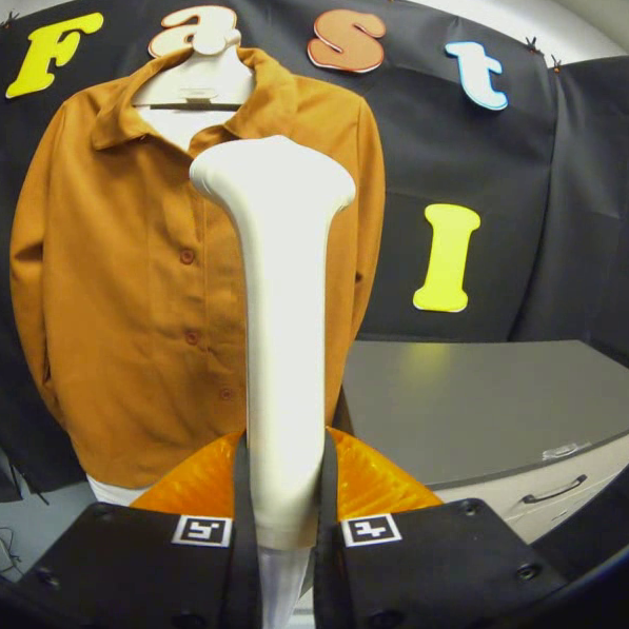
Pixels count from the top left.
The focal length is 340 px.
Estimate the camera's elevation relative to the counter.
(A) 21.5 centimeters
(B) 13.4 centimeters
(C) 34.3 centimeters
A
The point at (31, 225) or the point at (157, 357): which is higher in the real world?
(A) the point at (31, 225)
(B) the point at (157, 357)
A
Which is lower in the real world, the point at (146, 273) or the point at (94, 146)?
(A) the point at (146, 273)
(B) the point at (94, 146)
A
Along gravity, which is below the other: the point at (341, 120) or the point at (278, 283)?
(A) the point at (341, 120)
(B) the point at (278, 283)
B
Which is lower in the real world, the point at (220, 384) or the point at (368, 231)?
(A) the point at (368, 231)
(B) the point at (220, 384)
B
